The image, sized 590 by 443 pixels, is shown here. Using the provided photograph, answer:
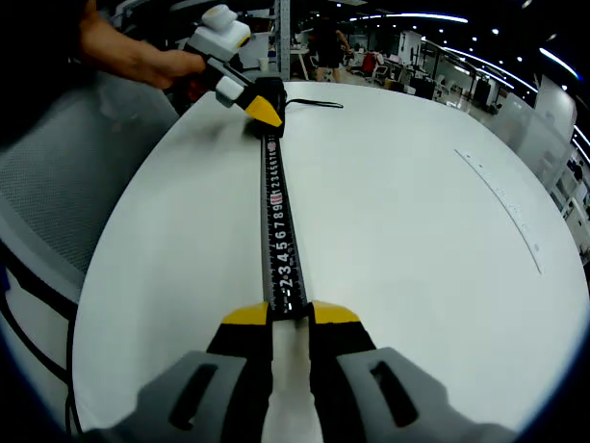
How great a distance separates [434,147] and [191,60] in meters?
0.418

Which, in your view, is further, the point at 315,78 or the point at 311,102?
the point at 315,78

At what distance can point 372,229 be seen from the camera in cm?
17.4

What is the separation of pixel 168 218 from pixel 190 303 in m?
0.097

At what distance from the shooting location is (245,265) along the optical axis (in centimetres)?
15.0

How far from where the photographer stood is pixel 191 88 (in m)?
0.220

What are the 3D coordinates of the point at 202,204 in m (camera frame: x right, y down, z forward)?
(-0.094, -0.017, 0.191)

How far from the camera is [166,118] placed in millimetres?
340

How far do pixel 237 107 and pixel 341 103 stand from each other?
0.239 meters

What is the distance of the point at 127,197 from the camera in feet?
0.656

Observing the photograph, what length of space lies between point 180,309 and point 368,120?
0.412 metres

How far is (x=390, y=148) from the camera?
274 mm

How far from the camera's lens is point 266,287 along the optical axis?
133 millimetres

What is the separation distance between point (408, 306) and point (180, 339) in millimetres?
168

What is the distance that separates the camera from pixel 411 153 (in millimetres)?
272

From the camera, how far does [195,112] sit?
1.283 feet

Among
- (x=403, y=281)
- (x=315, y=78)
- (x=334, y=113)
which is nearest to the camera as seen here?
(x=403, y=281)

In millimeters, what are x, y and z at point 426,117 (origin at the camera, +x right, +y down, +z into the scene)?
(367, -286, 424)

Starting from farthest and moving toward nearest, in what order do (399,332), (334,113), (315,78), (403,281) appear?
(315,78), (334,113), (403,281), (399,332)

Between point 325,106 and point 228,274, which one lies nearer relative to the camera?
point 228,274

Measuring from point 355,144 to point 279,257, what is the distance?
214 mm

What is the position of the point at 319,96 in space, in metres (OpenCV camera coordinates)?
(0.061, -0.314, 0.442)

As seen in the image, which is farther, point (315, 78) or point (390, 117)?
point (315, 78)
